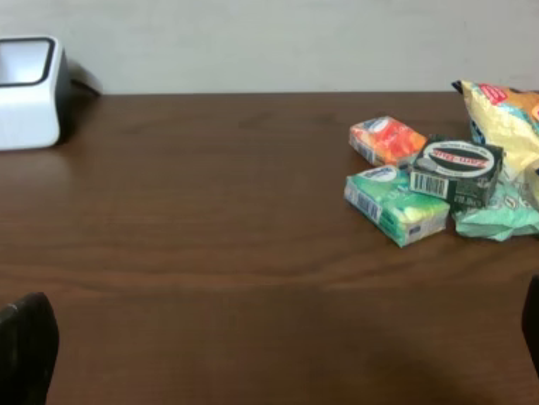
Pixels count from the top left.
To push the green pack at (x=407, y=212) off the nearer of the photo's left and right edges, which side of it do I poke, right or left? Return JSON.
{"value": "left"}
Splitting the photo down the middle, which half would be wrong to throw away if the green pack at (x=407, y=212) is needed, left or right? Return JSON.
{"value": "right"}
